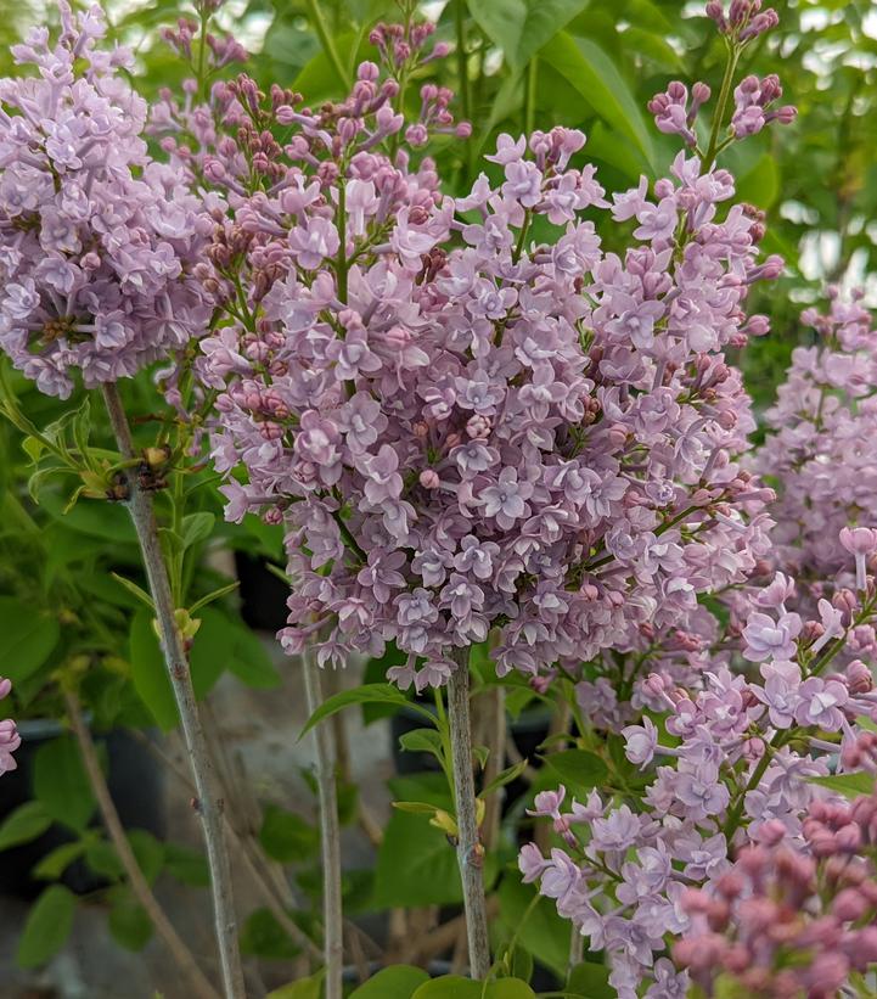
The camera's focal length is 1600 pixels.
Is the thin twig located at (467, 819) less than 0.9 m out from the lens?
Yes.
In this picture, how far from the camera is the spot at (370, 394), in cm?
It's 49.4 cm away.
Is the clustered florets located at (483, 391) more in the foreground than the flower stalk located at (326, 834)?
Yes.
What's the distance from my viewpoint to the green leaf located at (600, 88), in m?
0.605 m, roughly.
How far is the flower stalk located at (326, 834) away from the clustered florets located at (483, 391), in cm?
It's about 27.3 cm.
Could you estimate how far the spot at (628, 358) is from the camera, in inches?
Looks like 19.5 in.
